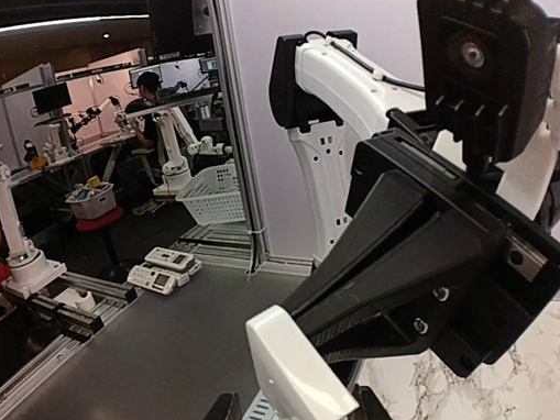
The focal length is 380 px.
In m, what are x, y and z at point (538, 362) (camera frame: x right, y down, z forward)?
(0.379, 0.223, 0.436)

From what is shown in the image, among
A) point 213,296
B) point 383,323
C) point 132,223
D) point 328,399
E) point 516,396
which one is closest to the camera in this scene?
point 328,399

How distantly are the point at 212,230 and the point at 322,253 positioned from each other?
0.614m

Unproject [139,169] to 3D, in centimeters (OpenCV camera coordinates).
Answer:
(-125.5, -35.9, 321.4)

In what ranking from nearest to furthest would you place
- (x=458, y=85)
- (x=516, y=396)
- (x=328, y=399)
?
(x=328, y=399)
(x=458, y=85)
(x=516, y=396)

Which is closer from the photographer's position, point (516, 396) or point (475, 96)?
point (475, 96)

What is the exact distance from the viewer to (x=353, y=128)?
0.333 meters

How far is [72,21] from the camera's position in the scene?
12.438 ft

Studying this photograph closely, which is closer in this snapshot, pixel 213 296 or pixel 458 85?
pixel 458 85

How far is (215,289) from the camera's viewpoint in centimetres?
76.6

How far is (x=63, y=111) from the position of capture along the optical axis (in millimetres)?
2924

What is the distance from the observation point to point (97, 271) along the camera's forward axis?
2.291 m

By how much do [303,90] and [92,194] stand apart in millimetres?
2115

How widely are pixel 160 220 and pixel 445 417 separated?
113.65 inches

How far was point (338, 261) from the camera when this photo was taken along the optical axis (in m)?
0.119

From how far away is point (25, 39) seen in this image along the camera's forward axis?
3.483m

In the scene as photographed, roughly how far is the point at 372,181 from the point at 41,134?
334.9 centimetres

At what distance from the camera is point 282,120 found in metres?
0.459

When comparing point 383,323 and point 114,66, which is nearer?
point 383,323

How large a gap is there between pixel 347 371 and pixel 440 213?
447mm

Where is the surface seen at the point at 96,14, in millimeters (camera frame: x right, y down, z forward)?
(-2292, -2431, 3920)

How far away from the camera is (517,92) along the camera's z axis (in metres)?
0.080

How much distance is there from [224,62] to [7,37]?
14.480 ft
